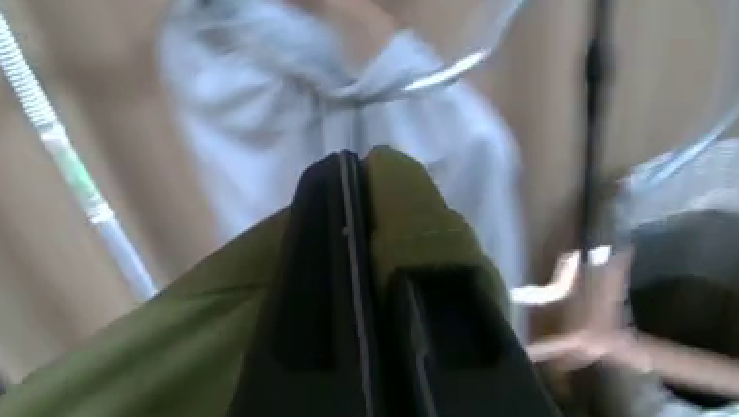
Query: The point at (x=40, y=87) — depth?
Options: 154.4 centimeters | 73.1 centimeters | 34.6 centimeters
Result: 73.1 centimeters
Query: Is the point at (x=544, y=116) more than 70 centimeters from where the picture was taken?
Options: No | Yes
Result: Yes
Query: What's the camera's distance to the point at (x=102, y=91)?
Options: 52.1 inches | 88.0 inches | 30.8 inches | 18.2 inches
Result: 30.8 inches
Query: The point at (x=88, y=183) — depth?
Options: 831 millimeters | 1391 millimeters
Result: 831 millimeters
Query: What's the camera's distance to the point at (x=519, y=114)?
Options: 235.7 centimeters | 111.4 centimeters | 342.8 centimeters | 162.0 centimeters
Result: 111.4 centimeters
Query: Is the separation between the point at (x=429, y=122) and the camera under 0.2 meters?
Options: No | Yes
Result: No
